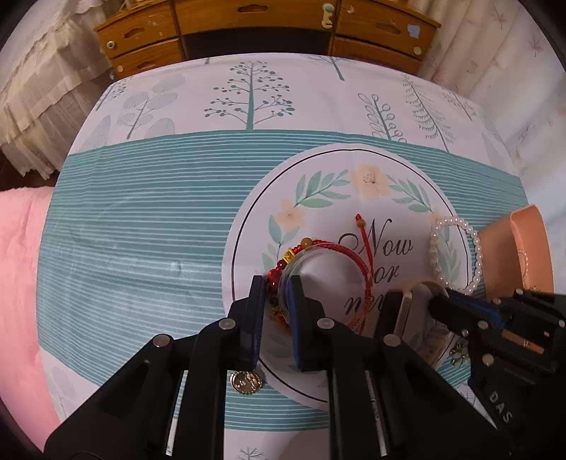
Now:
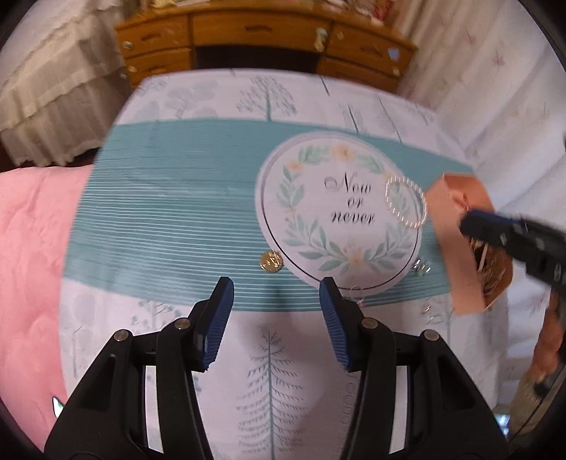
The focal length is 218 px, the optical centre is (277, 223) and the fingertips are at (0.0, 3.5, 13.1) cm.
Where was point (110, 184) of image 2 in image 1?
[56, 243]
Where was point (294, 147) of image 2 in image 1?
[288, 176]
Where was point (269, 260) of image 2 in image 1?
[244, 381]
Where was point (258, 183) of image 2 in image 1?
[228, 252]
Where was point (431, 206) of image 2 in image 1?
[486, 256]
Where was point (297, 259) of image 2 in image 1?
[287, 375]
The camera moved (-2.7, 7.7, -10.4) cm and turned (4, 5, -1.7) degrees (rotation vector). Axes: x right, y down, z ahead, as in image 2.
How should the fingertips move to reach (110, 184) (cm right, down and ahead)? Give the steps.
Match in image 1: (56, 243)
Lens distortion: too large to triangulate
Depth: about 23.0 cm
Right of the camera: about -22.9 cm
Down from the camera: about -5.3 cm
From the fingertips = (right, down, depth) - fingertips = (-22.9, -5.3, 23.0) - (0.0, 3.5, 13.1) = (-22.9, -8.8, 9.9) cm
Between the fingers? no
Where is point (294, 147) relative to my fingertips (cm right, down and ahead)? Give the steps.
Match in image 1: (288, 176)
Lens distortion: too large to triangulate
Depth: about 27.9 cm
Right of the camera: about 2.3 cm
Down from the camera: about -10.3 cm
From the fingertips = (right, down, depth) - fingertips = (2.3, -10.3, 27.9) - (0.0, 3.5, 13.1) = (2.3, -13.8, 14.8) cm
Between the fingers? no
